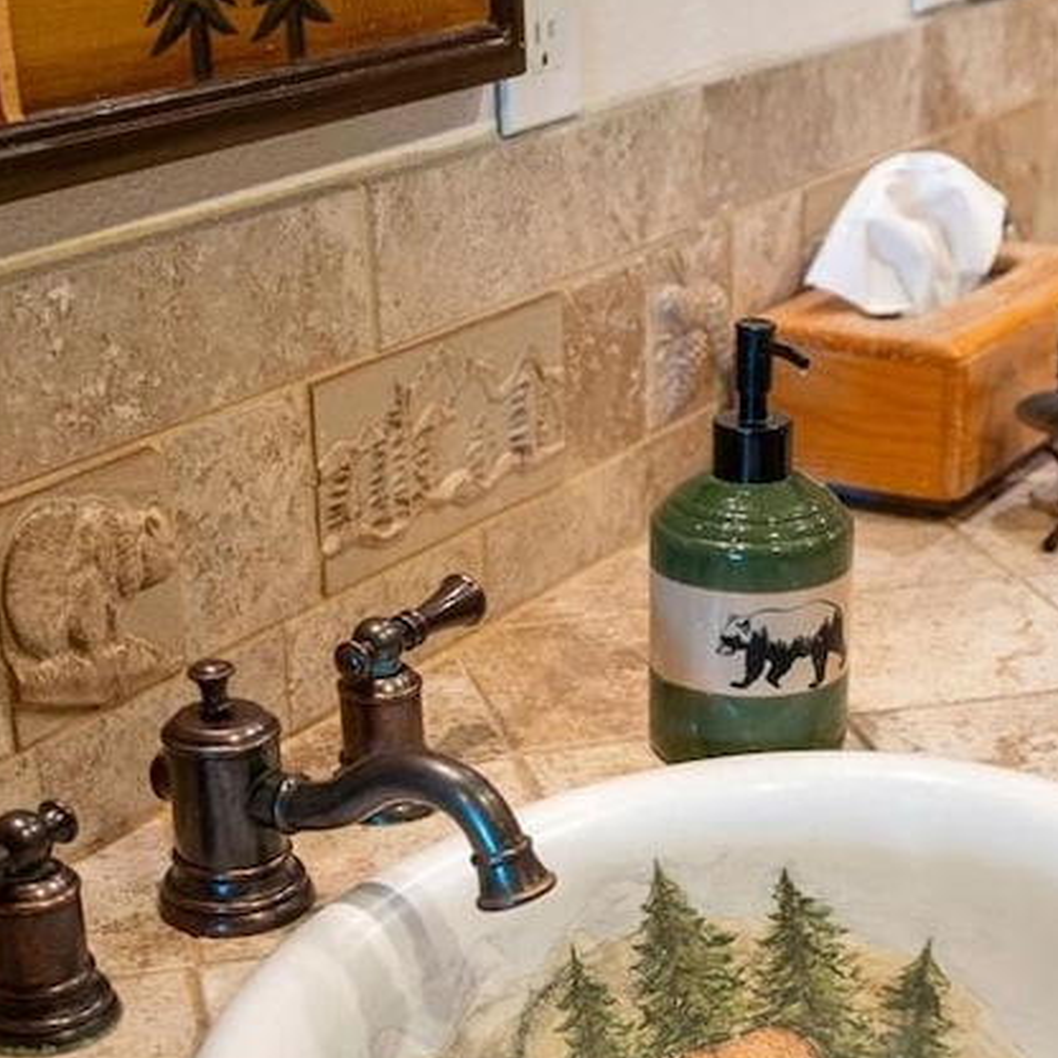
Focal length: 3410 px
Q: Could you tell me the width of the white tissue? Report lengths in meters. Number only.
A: 0.10
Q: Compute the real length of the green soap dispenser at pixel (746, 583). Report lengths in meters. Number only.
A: 0.18
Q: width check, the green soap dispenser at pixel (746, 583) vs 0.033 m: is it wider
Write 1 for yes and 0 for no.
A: 1
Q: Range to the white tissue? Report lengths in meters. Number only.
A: 1.76
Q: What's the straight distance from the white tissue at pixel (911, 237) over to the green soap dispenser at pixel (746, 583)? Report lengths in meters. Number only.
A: 0.41
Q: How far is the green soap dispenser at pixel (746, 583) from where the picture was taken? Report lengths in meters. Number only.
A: 1.41
